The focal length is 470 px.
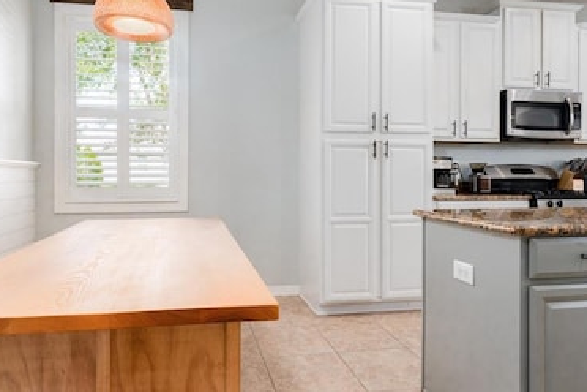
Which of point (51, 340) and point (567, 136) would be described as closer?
point (51, 340)

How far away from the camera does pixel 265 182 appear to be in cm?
421

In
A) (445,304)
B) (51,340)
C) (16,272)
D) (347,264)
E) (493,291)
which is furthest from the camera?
(347,264)

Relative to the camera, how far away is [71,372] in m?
1.17

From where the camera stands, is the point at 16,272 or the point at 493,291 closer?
the point at 16,272

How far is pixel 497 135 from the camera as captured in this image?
4.24 m

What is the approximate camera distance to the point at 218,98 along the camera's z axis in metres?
4.07

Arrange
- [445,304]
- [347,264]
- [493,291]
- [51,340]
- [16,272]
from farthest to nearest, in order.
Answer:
[347,264], [445,304], [493,291], [16,272], [51,340]

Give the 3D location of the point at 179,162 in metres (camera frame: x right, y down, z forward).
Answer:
(-0.99, -0.30, 4.03)

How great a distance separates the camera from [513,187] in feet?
14.5

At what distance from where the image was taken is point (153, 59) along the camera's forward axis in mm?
3921

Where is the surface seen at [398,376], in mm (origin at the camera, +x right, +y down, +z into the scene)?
(570, 983, 2642)

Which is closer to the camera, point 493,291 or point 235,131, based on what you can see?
point 493,291

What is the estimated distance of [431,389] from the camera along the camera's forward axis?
2.35 meters

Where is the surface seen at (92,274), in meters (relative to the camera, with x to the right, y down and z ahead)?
(-0.59, 0.23, 1.37)

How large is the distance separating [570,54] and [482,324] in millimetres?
3506

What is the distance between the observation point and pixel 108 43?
3.83 meters

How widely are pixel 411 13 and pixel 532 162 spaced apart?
2066 mm

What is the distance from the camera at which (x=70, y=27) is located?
148 inches

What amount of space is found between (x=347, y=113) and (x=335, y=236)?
961 mm

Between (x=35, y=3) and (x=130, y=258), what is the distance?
10.2 ft

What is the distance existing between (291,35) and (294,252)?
196cm

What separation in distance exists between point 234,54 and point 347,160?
142 centimetres
